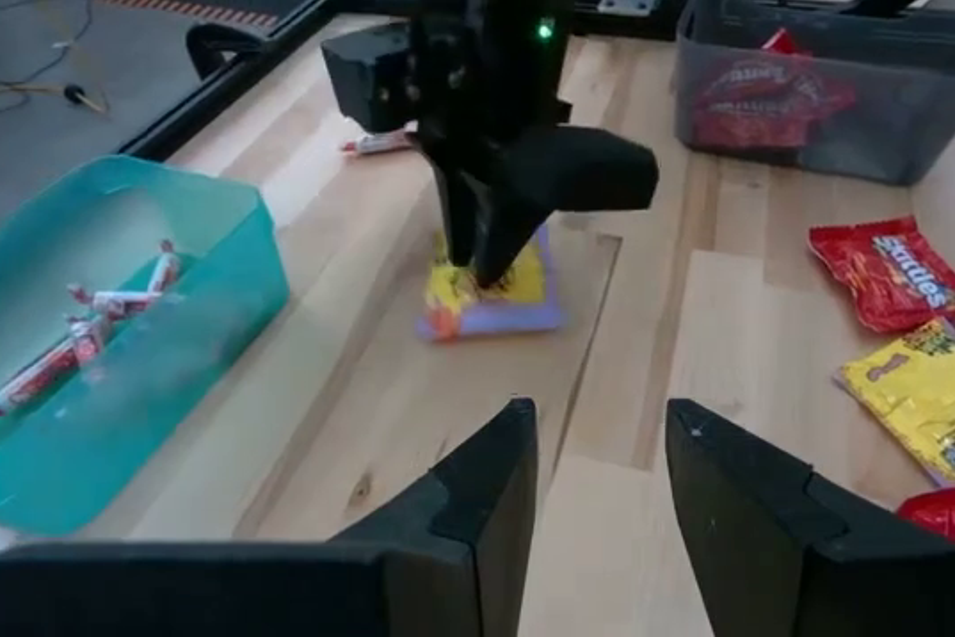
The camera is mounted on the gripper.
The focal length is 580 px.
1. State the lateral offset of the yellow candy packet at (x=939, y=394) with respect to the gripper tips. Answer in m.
right: 0.172 m
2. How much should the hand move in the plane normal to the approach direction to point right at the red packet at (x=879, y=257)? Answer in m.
right: 0.183 m and down: 0.024 m
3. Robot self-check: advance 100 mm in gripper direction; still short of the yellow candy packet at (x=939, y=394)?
yes
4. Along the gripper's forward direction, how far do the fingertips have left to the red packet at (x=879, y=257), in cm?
23.6 cm
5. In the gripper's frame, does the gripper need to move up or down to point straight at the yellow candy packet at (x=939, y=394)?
down
